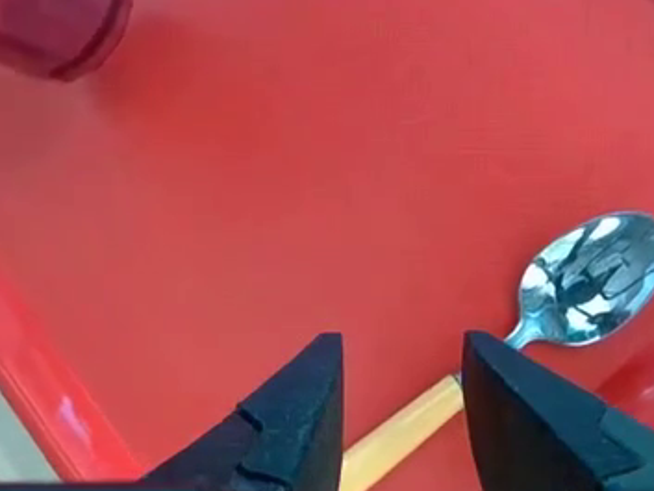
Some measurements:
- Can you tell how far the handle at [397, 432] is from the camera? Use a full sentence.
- In this image, the depth of the handle at [397, 432] is roughly 24.8 cm.
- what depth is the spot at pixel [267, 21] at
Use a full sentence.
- The distance between the lens and the spot at pixel [267, 21] is 29.5 cm.
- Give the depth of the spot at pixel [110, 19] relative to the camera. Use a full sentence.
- The distance from the camera to the spot at pixel [110, 19] is 27.4 cm.
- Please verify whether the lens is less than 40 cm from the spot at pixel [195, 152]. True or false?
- true
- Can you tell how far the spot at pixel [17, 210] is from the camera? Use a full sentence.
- Seen from the camera, the spot at pixel [17, 210] lies at a depth of 30.7 cm.
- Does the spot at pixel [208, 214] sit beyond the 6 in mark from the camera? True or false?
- true
